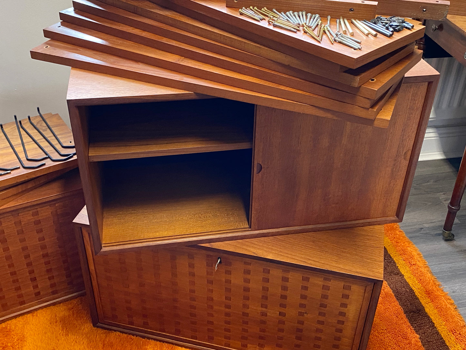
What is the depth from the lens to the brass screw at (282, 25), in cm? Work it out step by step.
Edge pixels: (268, 20), (300, 29)
Real size across the line of sight ≈ 5.8 cm
Size in the image = √((300 − 268)² + (29 − 20)²) = 33 px
Focal length ≈ 450 px
Depth = focal length × real size ÷ size in the image = 450 × 5.8 ÷ 33 = 79.1 cm
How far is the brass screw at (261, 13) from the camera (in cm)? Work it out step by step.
Edge pixels: (253, 6), (266, 17)
Real size across the line of sight ≈ 3.0 cm
Size in the image = √((266 − 253)² + (17 − 6)²) = 17 px
Depth = focal length × real size ÷ size in the image = 450 × 3.0 ÷ 17 = 79.4 cm
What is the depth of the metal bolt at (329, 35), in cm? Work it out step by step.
Edge pixels: (324, 26), (333, 44)
Real size across the line of sight ≈ 3.4 cm
Size in the image = √((333 − 324)² + (44 − 26)²) = 20 px
Depth = focal length × real size ÷ size in the image = 450 × 3.4 ÷ 20 = 76.5 cm
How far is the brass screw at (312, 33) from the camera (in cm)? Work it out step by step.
Edge pixels: (302, 27), (320, 40)
Real size across the line of sight ≈ 3.7 cm
Size in the image = √((320 − 302)² + (40 − 27)²) = 22 px
Depth = focal length × real size ÷ size in the image = 450 × 3.7 ÷ 22 = 75.7 cm
